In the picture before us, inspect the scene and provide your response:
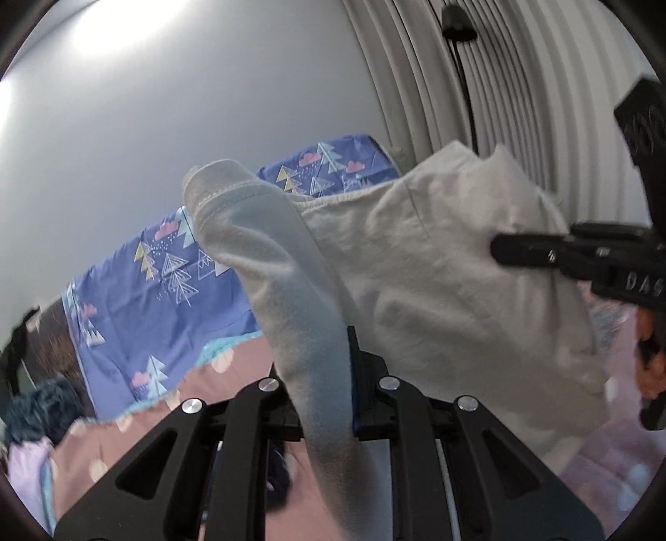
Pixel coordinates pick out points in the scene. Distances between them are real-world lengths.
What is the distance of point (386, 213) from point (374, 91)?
1400 mm

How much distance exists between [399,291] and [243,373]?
0.45 metres

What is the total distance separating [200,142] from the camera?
0.83 m

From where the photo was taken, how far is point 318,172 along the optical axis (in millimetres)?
926

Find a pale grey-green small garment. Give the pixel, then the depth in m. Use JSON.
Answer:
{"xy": [437, 266], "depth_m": 0.143}

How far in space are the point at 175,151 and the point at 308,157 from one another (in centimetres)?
54.4

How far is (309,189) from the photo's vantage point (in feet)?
2.97

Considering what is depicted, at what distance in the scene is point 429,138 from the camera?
43.17 inches

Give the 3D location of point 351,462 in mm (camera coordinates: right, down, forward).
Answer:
(7, 63, 66)

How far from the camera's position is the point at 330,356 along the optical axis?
81 mm

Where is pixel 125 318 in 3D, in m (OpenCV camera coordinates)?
(-0.705, 0.168, 0.659)

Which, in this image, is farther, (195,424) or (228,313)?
(228,313)

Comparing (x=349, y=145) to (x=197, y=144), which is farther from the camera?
(x=349, y=145)

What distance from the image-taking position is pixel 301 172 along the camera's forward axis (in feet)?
2.99

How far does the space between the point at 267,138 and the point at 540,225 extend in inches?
42.40

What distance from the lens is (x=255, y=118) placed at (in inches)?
36.05

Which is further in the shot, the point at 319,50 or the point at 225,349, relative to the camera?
the point at 319,50

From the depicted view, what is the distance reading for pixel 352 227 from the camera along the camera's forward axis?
0.16 metres
